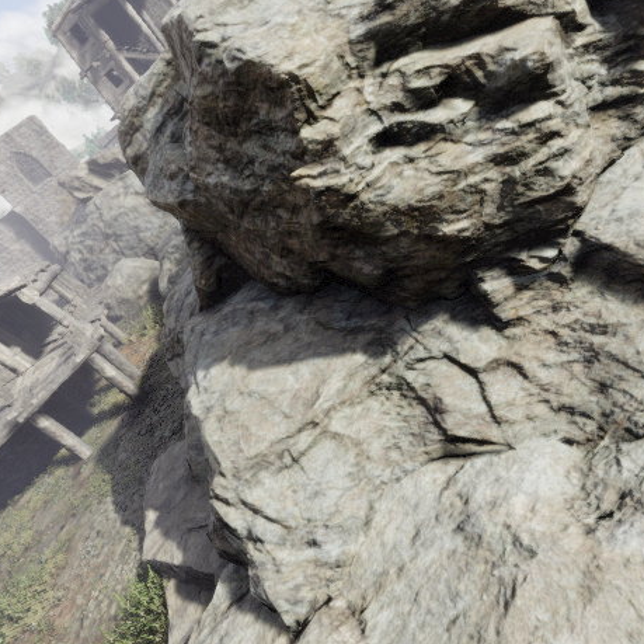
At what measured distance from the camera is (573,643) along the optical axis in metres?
3.10

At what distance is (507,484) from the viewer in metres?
4.09

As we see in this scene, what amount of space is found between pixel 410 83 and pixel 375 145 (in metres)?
0.61

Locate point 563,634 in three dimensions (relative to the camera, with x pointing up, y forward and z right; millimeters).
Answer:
(-2019, 3155, 1578)

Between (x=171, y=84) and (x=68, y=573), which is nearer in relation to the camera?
(x=171, y=84)

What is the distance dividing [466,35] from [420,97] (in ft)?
2.28

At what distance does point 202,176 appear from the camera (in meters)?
4.99

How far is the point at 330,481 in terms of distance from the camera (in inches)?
192

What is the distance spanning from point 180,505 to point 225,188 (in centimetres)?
591

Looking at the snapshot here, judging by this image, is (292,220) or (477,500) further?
(292,220)

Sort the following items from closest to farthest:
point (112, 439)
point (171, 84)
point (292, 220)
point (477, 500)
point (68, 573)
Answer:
point (477, 500) → point (292, 220) → point (171, 84) → point (68, 573) → point (112, 439)

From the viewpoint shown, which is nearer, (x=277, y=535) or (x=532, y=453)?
(x=532, y=453)

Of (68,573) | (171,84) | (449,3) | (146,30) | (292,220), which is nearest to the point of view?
(449,3)

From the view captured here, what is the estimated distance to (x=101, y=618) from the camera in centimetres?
884

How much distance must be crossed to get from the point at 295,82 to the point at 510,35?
1.91 m

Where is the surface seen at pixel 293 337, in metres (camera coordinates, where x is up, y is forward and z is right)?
(-0.16, 5.65, -0.35)

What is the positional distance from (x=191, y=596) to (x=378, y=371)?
4.43m

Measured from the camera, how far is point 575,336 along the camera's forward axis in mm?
4285

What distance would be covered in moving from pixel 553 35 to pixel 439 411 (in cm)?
361

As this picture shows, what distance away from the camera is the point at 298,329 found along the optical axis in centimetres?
568

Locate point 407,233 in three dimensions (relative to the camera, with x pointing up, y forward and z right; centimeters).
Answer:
(85, 417, 81)

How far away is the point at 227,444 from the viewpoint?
5272mm

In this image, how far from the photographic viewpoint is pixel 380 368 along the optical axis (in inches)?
204
